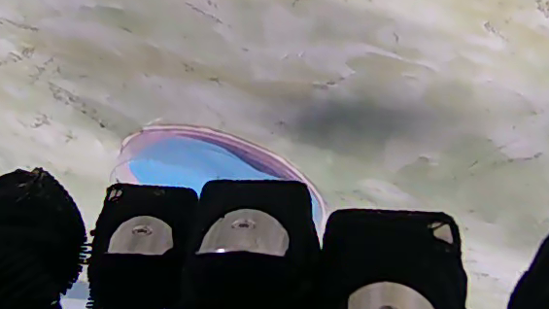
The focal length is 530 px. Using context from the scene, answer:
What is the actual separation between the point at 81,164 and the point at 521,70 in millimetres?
167

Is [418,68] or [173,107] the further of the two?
[173,107]

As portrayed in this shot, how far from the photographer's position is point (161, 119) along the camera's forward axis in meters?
0.18

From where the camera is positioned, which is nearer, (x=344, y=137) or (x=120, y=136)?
(x=344, y=137)

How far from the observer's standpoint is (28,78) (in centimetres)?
18.0

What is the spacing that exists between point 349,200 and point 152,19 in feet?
0.29

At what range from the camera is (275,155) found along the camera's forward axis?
17.6 centimetres

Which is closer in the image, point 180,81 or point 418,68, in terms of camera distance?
point 418,68

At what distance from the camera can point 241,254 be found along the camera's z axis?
0.08m

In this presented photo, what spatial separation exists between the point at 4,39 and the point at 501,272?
0.615 feet

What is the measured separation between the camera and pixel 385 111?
0.15 metres

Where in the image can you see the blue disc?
[196, 154]

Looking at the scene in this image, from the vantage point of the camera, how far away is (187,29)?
14.3cm

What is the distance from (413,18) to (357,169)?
5.9 centimetres

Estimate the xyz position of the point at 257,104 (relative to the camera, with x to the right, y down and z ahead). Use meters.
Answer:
(-0.005, -0.014, 0.158)

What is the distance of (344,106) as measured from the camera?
14.9cm

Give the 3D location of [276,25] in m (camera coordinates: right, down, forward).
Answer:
(0.000, -0.031, 0.134)

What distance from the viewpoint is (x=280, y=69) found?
145 mm
